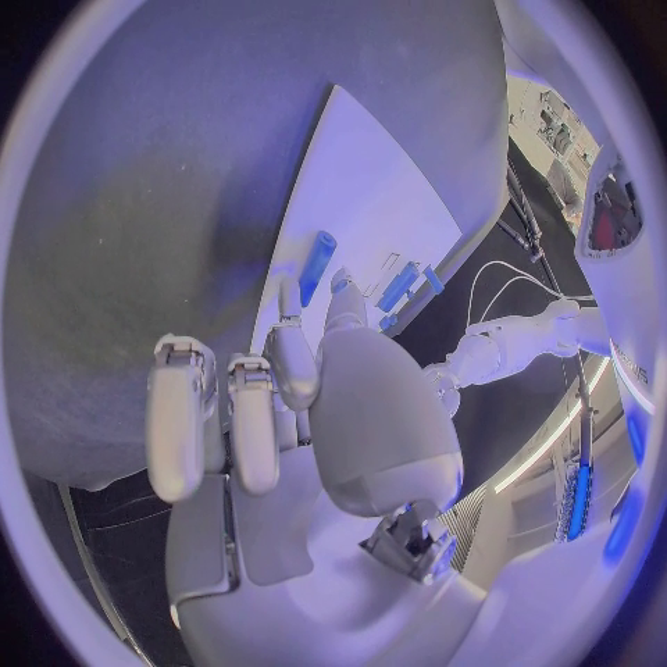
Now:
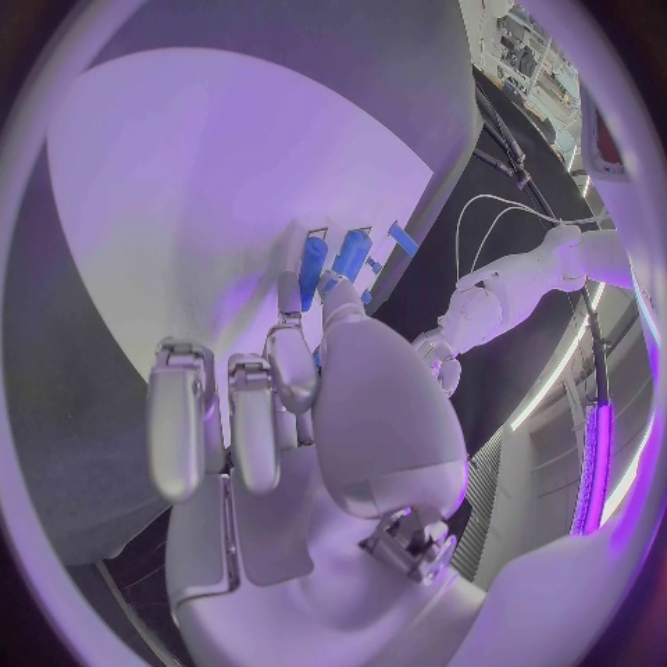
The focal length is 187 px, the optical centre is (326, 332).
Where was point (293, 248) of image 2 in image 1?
[376, 259]
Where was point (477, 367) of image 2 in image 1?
[472, 417]
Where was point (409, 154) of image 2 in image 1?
[449, 219]
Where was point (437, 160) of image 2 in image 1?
[466, 223]
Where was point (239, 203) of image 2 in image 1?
[369, 220]
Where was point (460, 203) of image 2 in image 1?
[479, 264]
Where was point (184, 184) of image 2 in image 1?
[357, 196]
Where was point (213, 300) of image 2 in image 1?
[329, 270]
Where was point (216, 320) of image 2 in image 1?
[321, 285]
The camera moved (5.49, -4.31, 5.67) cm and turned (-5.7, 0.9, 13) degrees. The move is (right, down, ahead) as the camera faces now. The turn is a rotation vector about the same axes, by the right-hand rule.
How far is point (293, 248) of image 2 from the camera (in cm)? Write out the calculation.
In image 1: (376, 259)
Lens distortion: too large to triangulate
Depth ≈ 12.5 cm
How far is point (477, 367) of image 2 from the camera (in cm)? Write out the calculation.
In image 1: (472, 417)
Lens distortion: too large to triangulate
Depth ≈ 78.8 cm
